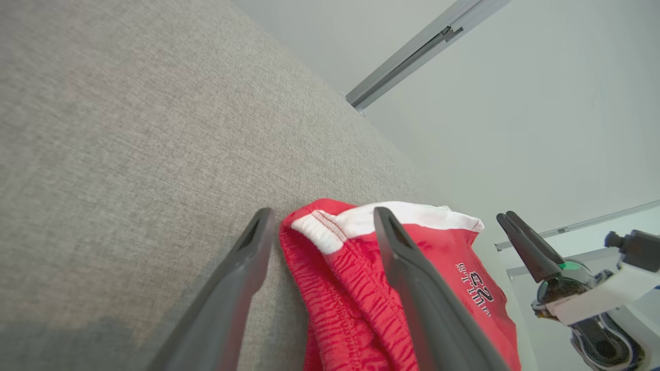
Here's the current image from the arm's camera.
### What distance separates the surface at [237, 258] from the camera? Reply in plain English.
About 0.077 m from the camera.

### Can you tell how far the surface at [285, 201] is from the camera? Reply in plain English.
It's roughly 0.155 m from the lens.

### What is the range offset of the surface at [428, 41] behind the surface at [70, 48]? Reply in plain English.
0.392 m, approximately.

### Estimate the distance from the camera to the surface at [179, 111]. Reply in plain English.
Estimated at 0.132 m.

